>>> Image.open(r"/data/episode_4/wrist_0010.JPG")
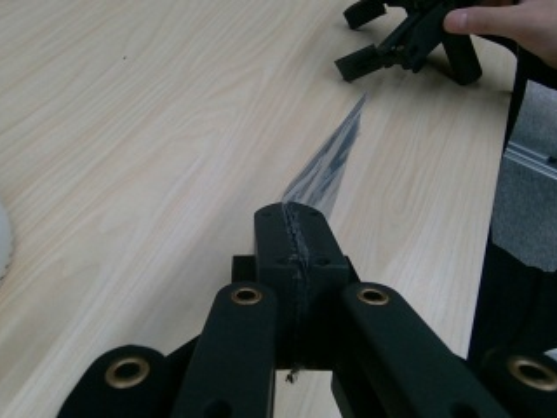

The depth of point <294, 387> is 22.1 centimetres.
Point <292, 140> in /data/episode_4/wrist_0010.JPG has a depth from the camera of 32.8 centimetres.
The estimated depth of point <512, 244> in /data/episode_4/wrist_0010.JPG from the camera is 115.5 centimetres.
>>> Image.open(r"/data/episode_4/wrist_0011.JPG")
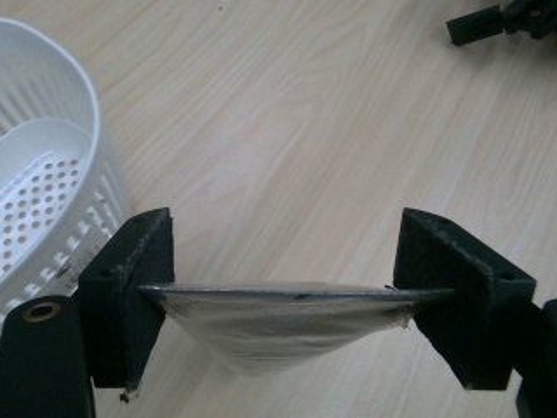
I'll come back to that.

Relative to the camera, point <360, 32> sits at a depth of 34.8 centimetres.
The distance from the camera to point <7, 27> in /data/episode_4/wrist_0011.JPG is 17.1 centimetres.
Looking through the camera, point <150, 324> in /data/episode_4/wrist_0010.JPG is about 22.4 centimetres away.
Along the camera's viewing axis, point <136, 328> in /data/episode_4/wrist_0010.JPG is 22.1 centimetres out.
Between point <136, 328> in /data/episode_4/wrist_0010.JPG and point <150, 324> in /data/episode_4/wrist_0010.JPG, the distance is 0.8 centimetres.
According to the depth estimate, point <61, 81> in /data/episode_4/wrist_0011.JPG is 19.2 centimetres from the camera.
